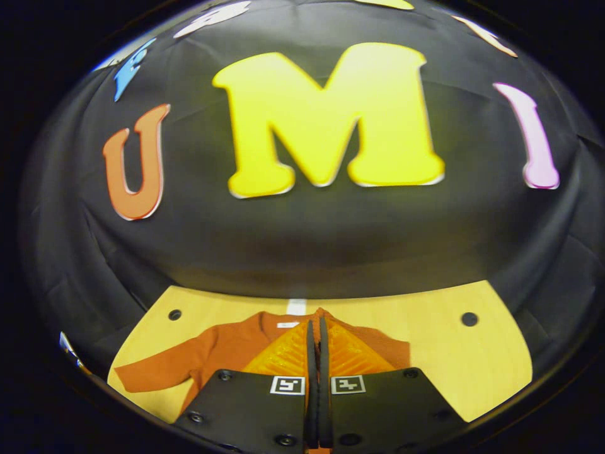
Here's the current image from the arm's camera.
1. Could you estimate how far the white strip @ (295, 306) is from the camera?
52 cm
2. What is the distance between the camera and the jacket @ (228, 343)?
41 cm
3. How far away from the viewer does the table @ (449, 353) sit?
27 cm
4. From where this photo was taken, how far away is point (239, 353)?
37 cm
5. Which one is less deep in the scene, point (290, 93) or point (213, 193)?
point (290, 93)
